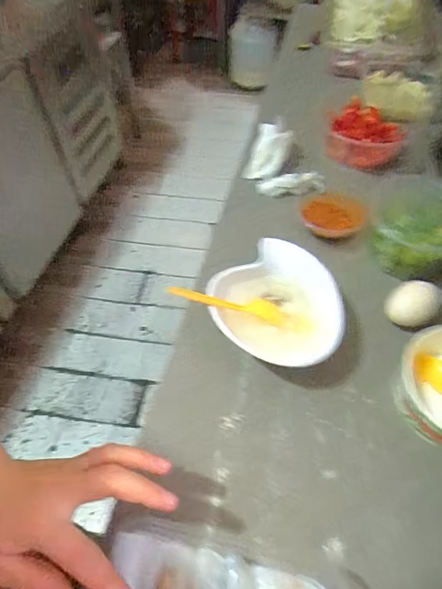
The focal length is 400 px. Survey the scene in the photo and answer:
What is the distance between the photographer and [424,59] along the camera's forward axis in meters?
0.654

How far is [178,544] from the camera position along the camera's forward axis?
0.984 ft

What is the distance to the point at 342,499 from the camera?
13.18 inches

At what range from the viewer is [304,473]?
0.347 m

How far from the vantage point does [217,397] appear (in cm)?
38.4

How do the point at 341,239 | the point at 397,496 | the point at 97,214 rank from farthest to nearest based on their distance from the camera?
the point at 97,214
the point at 341,239
the point at 397,496

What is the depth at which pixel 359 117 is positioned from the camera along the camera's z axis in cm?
59.6

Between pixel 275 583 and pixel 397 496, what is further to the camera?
pixel 397 496

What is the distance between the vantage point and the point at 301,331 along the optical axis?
0.401m

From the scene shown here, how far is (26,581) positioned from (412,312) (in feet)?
1.274

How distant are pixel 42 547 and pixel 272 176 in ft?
1.492

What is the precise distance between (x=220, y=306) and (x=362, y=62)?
0.572 metres

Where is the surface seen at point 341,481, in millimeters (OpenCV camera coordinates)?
(102, 158, 343)

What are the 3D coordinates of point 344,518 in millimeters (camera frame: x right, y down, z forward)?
(100, 181, 328)

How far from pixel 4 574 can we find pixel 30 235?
53.31 inches

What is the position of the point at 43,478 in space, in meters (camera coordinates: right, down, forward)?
(-0.123, 0.127, 0.280)

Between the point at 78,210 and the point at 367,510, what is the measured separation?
130.8cm

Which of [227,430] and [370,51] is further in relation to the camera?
[370,51]

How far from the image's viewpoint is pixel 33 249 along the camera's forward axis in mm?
1492

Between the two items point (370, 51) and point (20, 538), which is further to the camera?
point (370, 51)

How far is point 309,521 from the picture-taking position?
32.7 cm

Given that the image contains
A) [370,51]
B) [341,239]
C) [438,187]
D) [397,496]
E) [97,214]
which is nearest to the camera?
[397,496]

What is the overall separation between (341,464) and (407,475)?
0.177 ft
